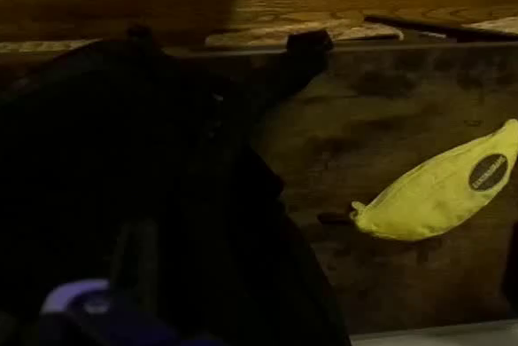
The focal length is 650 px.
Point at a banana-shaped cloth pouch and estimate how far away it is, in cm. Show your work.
Position in the image: (446, 189)
Opposite edges: (429, 159), (464, 220)
Span in the image = √((464 - 429)² + (220 - 159)²) = 70 px
Actual span ≈ 7.6 cm
Distance = focal length × actual span / span in the image = 650 × 7.6 / 70 = 70.6 cm
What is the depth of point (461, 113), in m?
0.741
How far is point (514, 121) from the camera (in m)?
0.749
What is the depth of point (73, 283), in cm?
61.3
